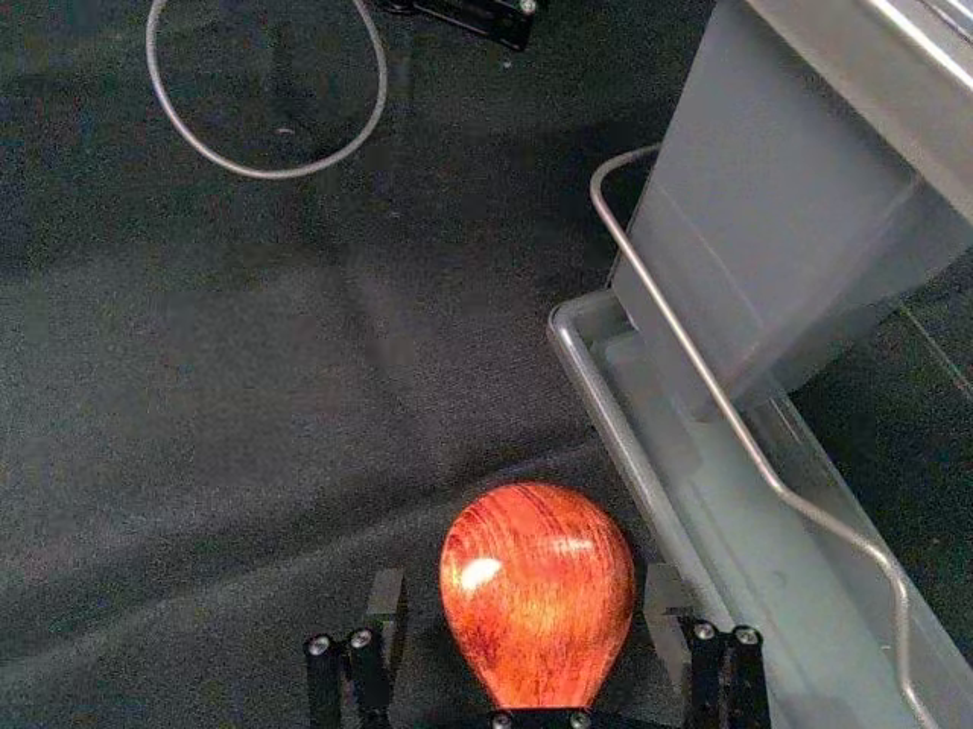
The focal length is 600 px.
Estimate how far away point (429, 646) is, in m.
0.20
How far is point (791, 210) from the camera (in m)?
0.12
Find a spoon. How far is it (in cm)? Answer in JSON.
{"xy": [528, 606], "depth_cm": 17.5}
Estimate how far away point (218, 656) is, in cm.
19.5
